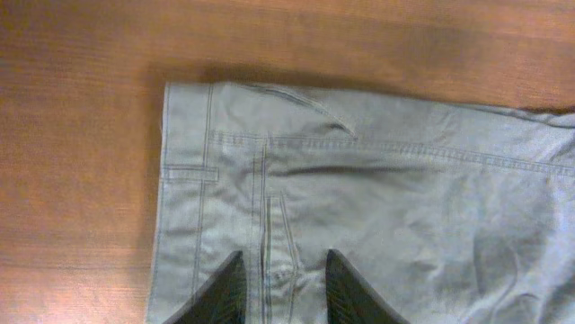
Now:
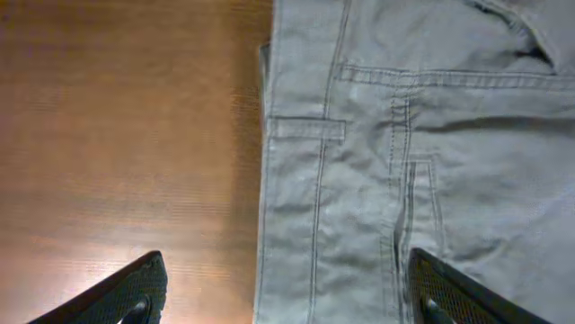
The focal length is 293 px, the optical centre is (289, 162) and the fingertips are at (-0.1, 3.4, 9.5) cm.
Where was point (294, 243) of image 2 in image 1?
[180, 259]
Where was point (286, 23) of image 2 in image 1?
[171, 105]
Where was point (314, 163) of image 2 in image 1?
[196, 197]
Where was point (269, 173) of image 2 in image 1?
[163, 204]
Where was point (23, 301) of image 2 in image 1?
out of view
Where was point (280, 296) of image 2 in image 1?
[167, 302]
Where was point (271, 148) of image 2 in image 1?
[165, 187]
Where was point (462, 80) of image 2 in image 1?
[299, 142]
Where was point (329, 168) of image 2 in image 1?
[208, 201]
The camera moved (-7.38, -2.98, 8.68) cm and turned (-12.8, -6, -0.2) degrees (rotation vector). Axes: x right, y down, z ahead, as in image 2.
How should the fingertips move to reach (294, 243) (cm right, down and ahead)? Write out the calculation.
Same point in image 1: (180, 259)
Lens distortion: small
With the camera's turn undone = (180, 259) rotated by (12.8, 6, 0.2) degrees = (218, 188)
Parallax in x = 218 - 294 = -76 px
Pixels from centre = 218 - 289 = -71 px
Depth = (focal length * move right - pixels from centre * move ahead) / parallax = (293 * (-7.38) - (-71) * 8.68) / (-76) = (-2162.34 - (-616.28)) / (-76) = -1546.06 / (-76) = 20.3 cm
Right of the camera = (x - centre x) * depth / focal length = (294 - 289) * 20.3 / 293 = 0.3 cm
Down from the camera = (y - centre y) * depth / focal length = (243 - 162) * 20.3 / 293 = 5.6 cm
From the fingertips = (right, down, depth) - fingertips = (0.3, 5.6, 20.3) - (-0.1, 3.4, 9.5) = (0.4, 2.2, 10.8) cm
Between the fingers? no
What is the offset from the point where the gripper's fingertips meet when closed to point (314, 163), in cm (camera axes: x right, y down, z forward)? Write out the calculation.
Same point in image 1: (196, 197)
Lens distortion: small
With the camera's turn undone = (196, 197) rotated by (12.8, 6, 0.2) degrees = (229, 131)
Parallax in x = 229 - 314 = -85 px
Pixels from centre = 229 - 289 = -60 px
Depth = (focal length * move right - pixels from centre * move ahead) / parallax = (293 * (-7.38) - (-60) * 8.68) / (-85) = (-2162.34 - (-520.8)) / (-85) = -1641.54 / (-85) = 19.3 cm
Right of the camera = (x - centre x) * depth / focal length = (314 - 289) * 19.3 / 293 = 1.6 cm
Down from the camera = (y - centre y) * depth / focal length = (163 - 162) * 19.3 / 293 = 0.1 cm
From the fingertips = (right, down, depth) - fingertips = (1.6, 0.1, 19.3) - (-0.1, 3.4, 9.5) = (1.7, -3.3, 9.8) cm
Between the fingers? no
